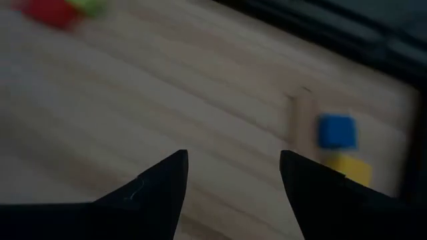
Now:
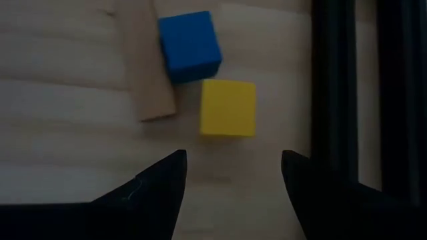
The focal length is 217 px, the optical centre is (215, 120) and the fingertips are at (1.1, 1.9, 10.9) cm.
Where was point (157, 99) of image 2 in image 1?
[305, 152]
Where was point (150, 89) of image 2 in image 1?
[303, 145]
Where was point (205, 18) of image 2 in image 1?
[349, 122]
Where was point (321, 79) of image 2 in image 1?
[411, 173]
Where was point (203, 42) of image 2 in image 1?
[346, 134]
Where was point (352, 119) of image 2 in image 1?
out of view
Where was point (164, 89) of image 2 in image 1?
[312, 149]
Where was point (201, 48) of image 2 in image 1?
[344, 136]
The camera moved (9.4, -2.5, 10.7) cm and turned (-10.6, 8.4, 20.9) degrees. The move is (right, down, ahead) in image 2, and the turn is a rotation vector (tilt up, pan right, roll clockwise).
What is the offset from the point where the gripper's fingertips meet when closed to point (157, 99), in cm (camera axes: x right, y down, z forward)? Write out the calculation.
Same point in image 1: (305, 152)
Lens distortion: small
Without the rotation = (305, 152) rotated by (10.6, -8.4, -20.9) degrees = (268, 85)
Parallax in x = 268 - 157 = 111 px
Pixels from centre = 268 - 215 = 53 px
Depth = (focal length * move right - pixels from centre * move ahead) / parallax = (217 * 9.4 - 53 * 10.7) / 111 = (2039.8 - 567.1) / 111 = 1472.7 / 111 = 13.3 cm
Right of the camera = (x - centre x) * depth / focal length = (157 - 215) * 13.3 / 217 = -3.6 cm
Down from the camera = (y - centre y) * depth / focal length = (99 - 120) * 13.3 / 217 = -1.3 cm
From the fingertips = (right, down, depth) - fingertips = (-3.6, -1.3, 13.3) - (1.1, 1.9, 10.9) = (-4.7, -3.2, 2.4) cm
Between the fingers? no
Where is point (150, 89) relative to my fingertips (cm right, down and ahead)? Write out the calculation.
Same point in image 1: (303, 145)
Lens distortion: small
Without the rotation = (303, 145) rotated by (10.6, -8.4, -20.9) degrees = (265, 79)
Parallax in x = 265 - 150 = 115 px
Pixels from centre = 265 - 215 = 50 px
Depth = (focal length * move right - pixels from centre * move ahead) / parallax = (217 * 9.4 - 50 * 10.7) / 115 = (2039.8 - 535) / 115 = 1504.8 / 115 = 13.1 cm
Right of the camera = (x - centre x) * depth / focal length = (150 - 215) * 13.1 / 217 = -3.9 cm
Down from the camera = (y - centre y) * depth / focal length = (89 - 120) * 13.1 / 217 = -1.9 cm
From the fingertips = (right, down, depth) - fingertips = (-3.9, -1.9, 13.1) - (1.1, 1.9, 10.9) = (-5.0, -3.8, 2.2) cm
Between the fingers? no
